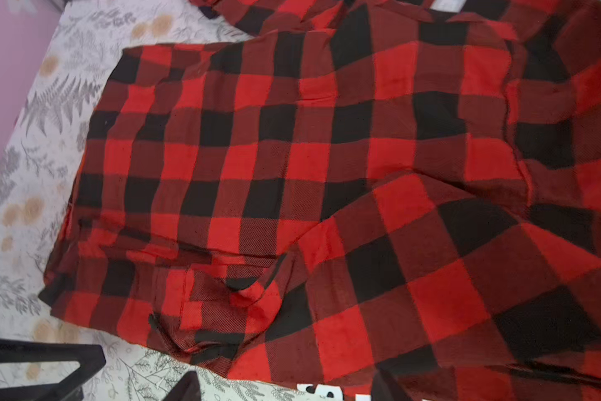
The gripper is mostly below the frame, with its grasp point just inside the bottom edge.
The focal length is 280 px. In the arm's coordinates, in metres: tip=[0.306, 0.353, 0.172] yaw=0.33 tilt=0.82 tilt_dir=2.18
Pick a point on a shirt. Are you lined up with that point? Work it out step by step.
Shirt: pixel (395, 186)
Going straight down, the gripper lands at: (331, 353)
Gap right in the image ≈ 0.059 m
Gap up in the image ≈ 0.123 m
Image right, in the arm's axes = (cos(yaw), sin(yaw)) = (cos(0.33), sin(0.33)) = (0.946, 0.324)
Image up, in the arm's axes = (-sin(yaw), cos(yaw)) = (-0.324, 0.946)
Move = gap right × image right + gap up × image up = 0.059 × (0.946, 0.324) + 0.123 × (-0.324, 0.946) = (0.016, 0.135) m
Target = tip + move = (0.306, 0.353) + (0.016, 0.135) = (0.322, 0.488) m
Distance to move = √(0.016² + 0.135²) = 0.136 m
Lined up (within 0.02 m)? 0.136 ≥ 0.02, so no
